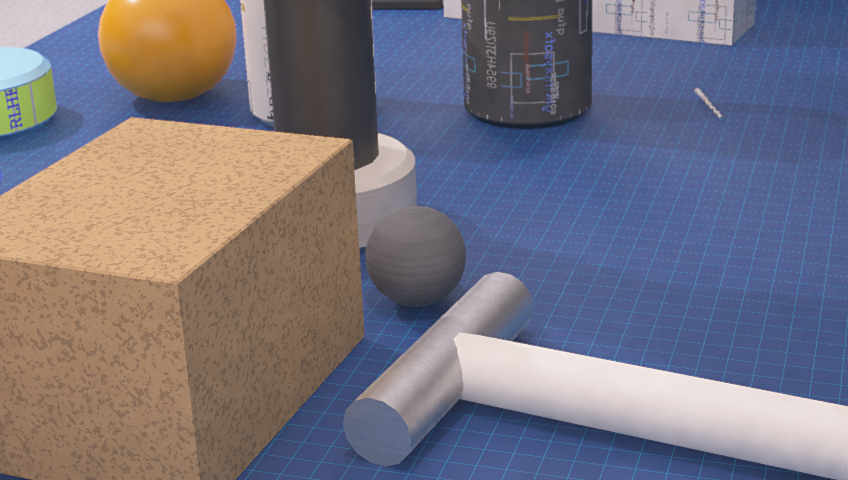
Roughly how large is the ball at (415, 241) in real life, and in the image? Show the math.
Actual size ≈ 4.2 cm
Opposite edges: (415, 206), (415, 306)
Size in pixels = 306 - 206 = 100 px
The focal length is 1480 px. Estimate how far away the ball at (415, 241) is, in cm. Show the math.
Distance = focal length × actual size / size in pixels = 1480 × 4.2 / 100 = 62.2 cm
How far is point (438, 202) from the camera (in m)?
0.740
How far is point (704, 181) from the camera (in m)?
0.752
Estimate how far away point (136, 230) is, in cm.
50.0
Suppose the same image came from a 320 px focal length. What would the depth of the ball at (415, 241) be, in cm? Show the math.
Distance = focal length × actual size / size in pixels = 320 × 4.2 / 100 = 13.4 cm
